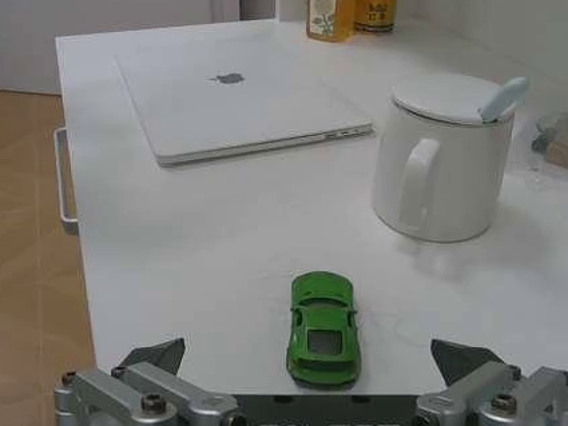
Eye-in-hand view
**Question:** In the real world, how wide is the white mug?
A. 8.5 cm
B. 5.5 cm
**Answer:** A

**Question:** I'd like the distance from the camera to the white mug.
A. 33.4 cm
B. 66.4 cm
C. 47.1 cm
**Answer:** A

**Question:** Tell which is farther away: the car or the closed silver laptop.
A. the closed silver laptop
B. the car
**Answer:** A

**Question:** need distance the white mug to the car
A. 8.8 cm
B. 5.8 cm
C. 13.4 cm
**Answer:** C

